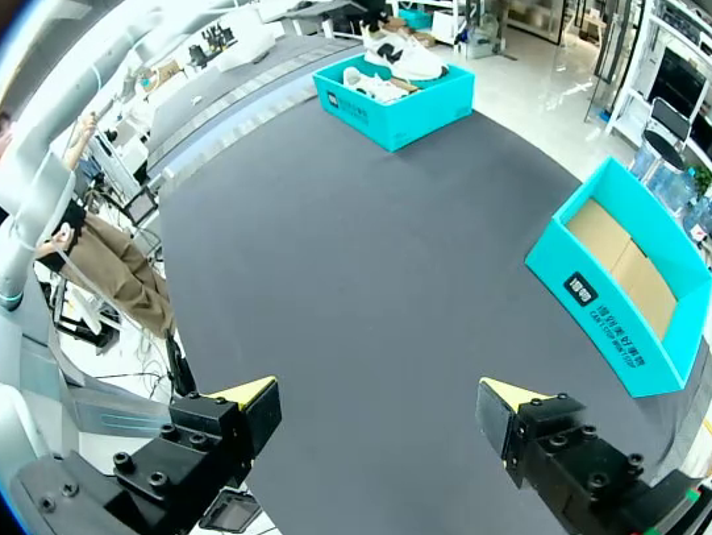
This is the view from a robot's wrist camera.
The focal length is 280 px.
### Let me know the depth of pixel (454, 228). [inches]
19.8 in.

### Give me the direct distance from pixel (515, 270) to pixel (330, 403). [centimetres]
39.5 cm.

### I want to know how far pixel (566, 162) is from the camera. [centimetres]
145.6 cm.

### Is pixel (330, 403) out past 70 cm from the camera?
No.

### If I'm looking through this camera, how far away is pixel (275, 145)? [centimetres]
75.7 cm.

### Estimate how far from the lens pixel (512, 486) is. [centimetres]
27.8 cm.

